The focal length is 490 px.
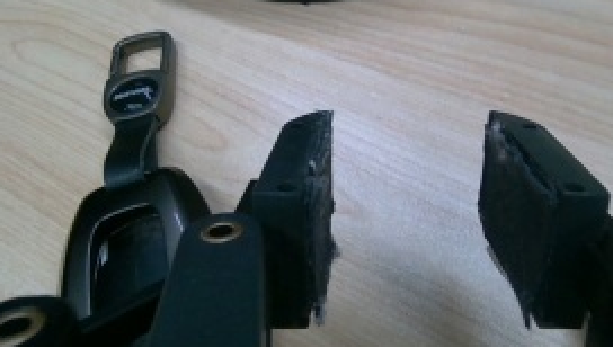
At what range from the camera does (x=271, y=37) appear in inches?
7.06

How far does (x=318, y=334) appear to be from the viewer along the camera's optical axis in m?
0.12

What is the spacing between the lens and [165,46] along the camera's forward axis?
6.97 inches

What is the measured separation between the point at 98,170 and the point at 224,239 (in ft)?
0.35

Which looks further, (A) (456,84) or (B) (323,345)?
(A) (456,84)

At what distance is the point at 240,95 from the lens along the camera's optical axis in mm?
168

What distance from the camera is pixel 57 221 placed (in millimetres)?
154

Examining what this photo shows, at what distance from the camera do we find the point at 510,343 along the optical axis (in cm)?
11.5

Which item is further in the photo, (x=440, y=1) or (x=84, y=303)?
(x=440, y=1)

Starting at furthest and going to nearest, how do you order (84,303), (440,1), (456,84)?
(440,1)
(456,84)
(84,303)

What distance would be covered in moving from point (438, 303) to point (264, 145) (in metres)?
0.07

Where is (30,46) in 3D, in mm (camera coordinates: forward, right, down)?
(196, -104, -49)

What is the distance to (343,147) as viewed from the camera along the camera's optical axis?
15.0cm

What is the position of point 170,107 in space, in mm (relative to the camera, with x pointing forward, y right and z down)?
(167, -44, -22)

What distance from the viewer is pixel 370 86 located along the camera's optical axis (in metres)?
0.16

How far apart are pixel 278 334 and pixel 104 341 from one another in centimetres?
6.3

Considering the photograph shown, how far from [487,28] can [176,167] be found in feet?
0.38

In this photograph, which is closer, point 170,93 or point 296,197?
point 296,197

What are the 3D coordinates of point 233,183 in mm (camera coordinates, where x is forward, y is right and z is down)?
(151, -21, 3)

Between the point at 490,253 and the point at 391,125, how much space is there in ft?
0.16

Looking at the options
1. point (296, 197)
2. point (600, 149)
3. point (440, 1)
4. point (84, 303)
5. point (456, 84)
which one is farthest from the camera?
point (440, 1)

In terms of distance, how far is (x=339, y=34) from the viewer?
17.5 centimetres

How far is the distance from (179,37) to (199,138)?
0.05 m
